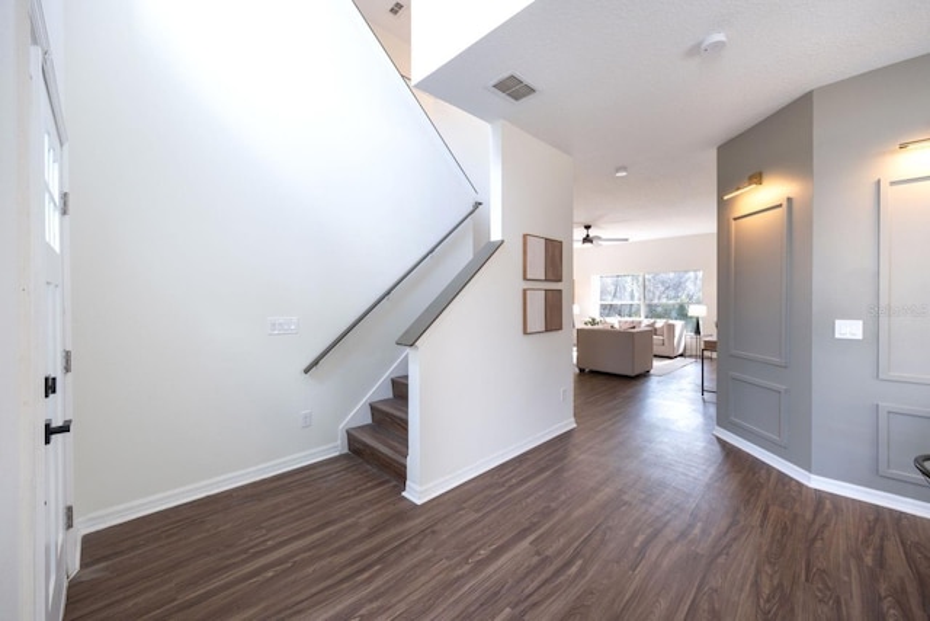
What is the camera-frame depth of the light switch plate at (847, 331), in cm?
245.5
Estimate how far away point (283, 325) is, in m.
2.84
